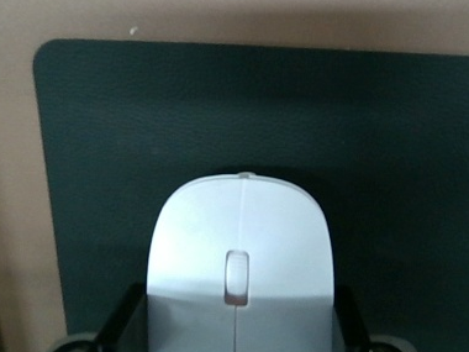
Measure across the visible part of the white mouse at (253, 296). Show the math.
Actual size ~ 5.6 cm
Edges: (147, 296), (332, 296)
Size in pixels = 332 - 147 = 185 px
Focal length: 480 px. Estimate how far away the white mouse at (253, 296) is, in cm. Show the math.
Depth = focal length * actual size / size in pixels = 480 * 5.6 / 185 = 14.5 cm
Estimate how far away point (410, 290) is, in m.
0.171
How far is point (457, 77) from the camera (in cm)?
14.7
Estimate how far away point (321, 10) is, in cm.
14.6
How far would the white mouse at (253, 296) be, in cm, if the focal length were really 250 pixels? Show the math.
Depth = focal length * actual size / size in pixels = 250 * 5.6 / 185 = 7.6 cm
